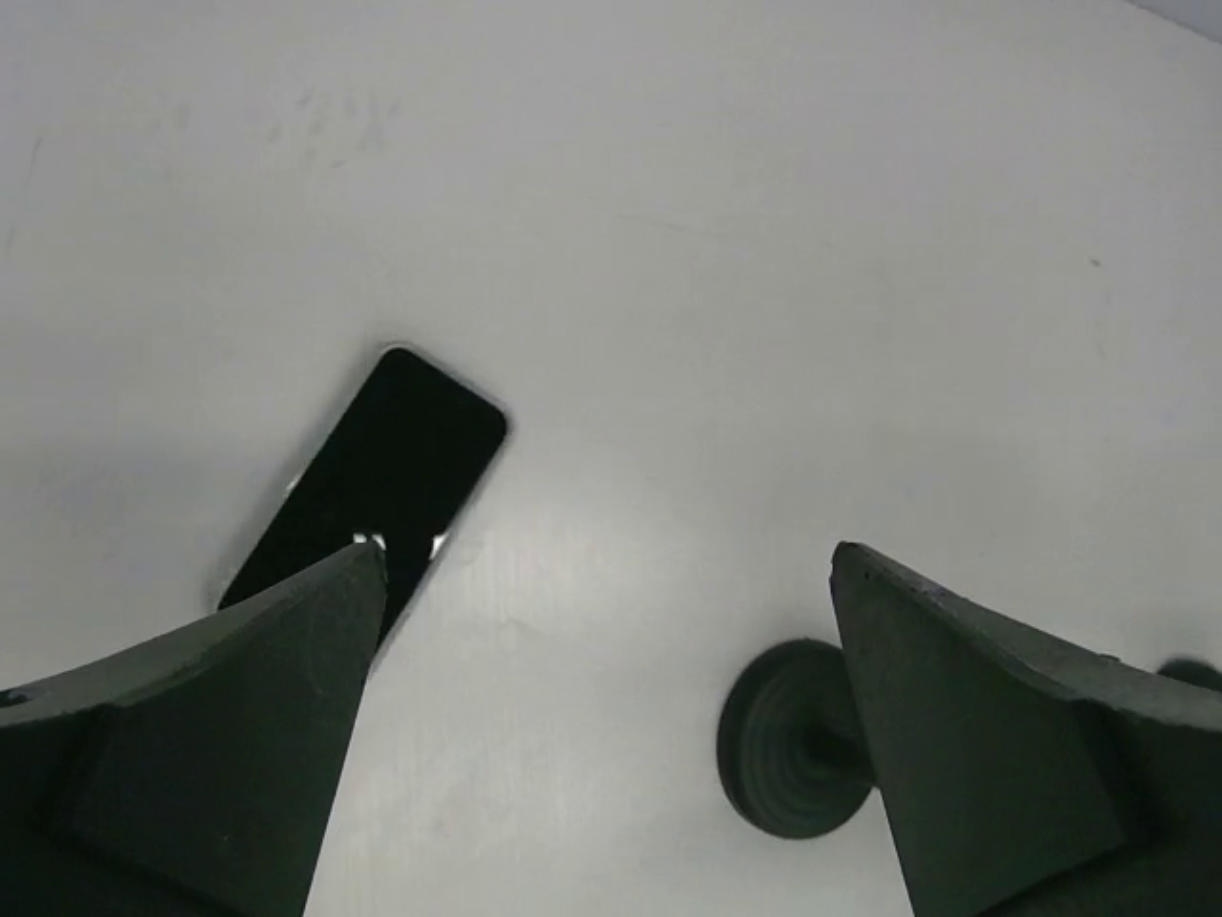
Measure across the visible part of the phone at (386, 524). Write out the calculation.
Real size ≈ 6.7 cm
Opposite edges: (305, 472), (431, 554)
Apparent size = √((431 - 305)² + (554 - 472)²) = 150 px
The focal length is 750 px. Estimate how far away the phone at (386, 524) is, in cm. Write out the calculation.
Distance from the camera = focal length · real size / apparent size = 750 · 6.7 / 150 = 33.5 cm
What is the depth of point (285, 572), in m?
0.327
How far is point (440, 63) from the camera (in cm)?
37.2
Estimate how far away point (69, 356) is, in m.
0.303
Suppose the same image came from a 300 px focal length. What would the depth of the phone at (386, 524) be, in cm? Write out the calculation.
Distance from the camera = focal length · real size / apparent size = 300 · 6.7 / 150 = 13.4 cm
